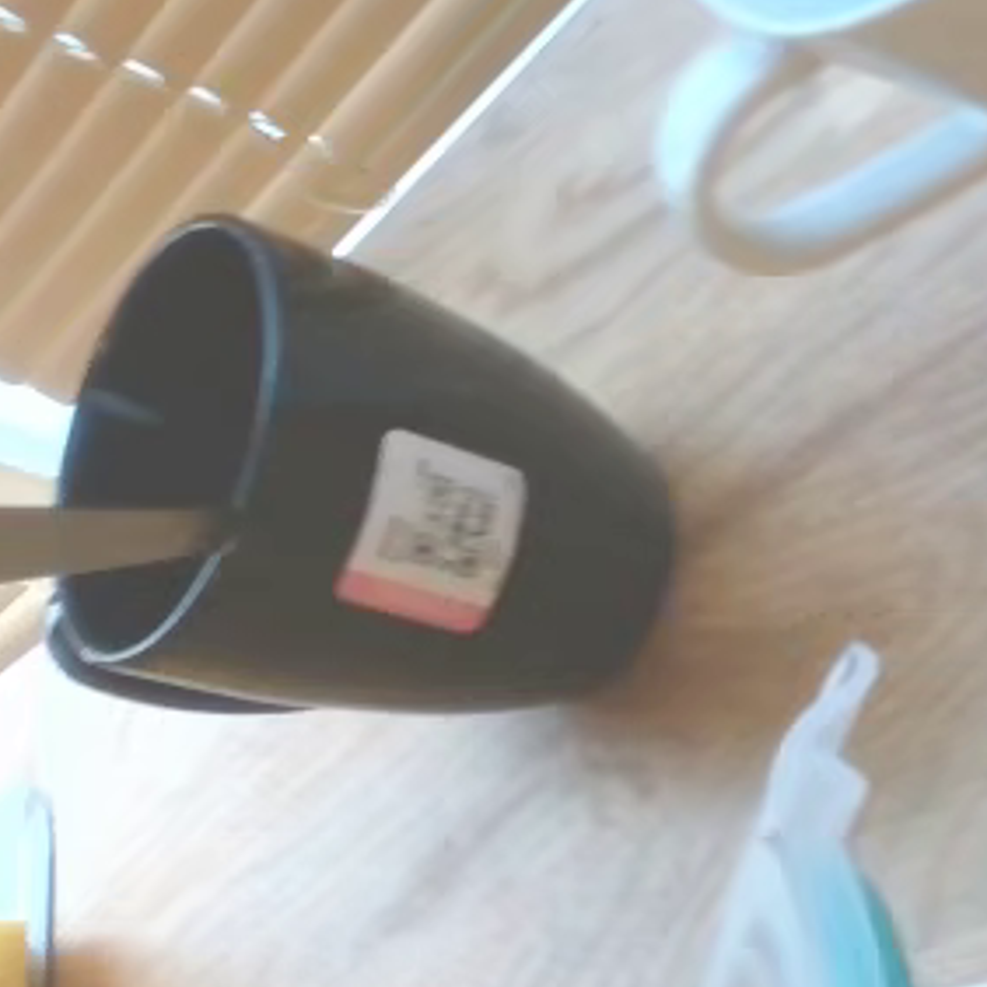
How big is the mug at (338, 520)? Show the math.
Physical span ~ 12.0 cm
Edge pixels: (73, 416), (643, 640)
Span in pixels = sqrt((643 - 73)**2 + (640 - 416)**2) = 612 px
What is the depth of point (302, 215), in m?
0.639
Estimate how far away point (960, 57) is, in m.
0.281
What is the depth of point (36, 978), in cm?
58.1
